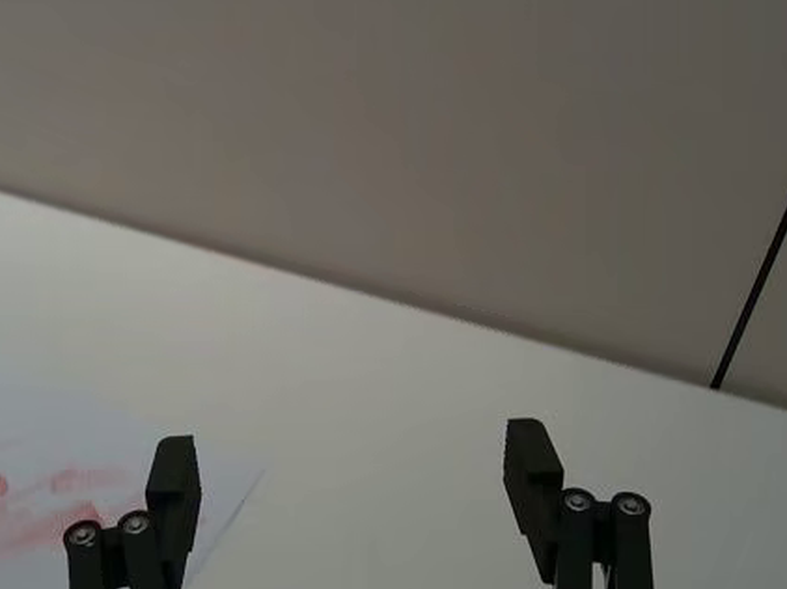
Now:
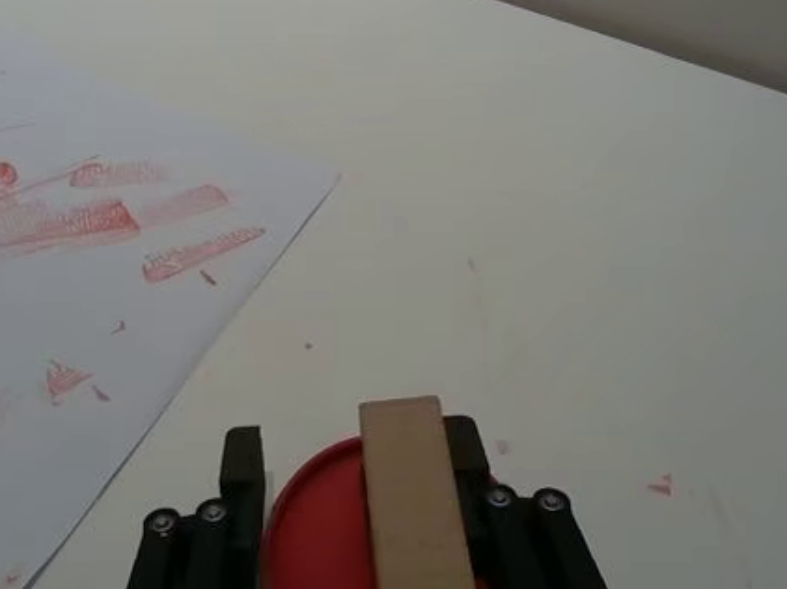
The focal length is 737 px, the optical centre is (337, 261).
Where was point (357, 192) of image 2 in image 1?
[278, 479]
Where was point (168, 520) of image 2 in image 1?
on the gripper
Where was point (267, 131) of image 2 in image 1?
[207, 431]
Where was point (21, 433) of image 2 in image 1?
out of view
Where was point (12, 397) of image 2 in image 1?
out of view
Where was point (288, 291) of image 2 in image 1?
[224, 570]
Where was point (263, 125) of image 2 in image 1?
[204, 427]
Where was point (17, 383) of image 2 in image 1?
out of view
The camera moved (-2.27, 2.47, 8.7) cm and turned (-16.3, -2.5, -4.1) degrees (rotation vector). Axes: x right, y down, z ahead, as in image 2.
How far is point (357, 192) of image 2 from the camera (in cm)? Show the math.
Match in image 1: (278, 479)
Lens distortion: small
Without the rotation = (278, 479) rotated by (16.3, 2.5, 4.1) degrees = (305, 260)
Parallax in y = 260 - 192 = 68 px
Pixels from centre = 260 - 261 = -1 px
Depth = (focal length * move down - pixels from centre * move ahead) / parallax = (737 * 2.47 - (-1) * 8.7) / 68 = (1820.39 - (-8.7)) / 68 = 1829.09 / 68 = 26.9 cm
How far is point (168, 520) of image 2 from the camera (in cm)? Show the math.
Match in image 1: it moves with the camera, so can't triangulate
Depth by eye: about 14.7 cm
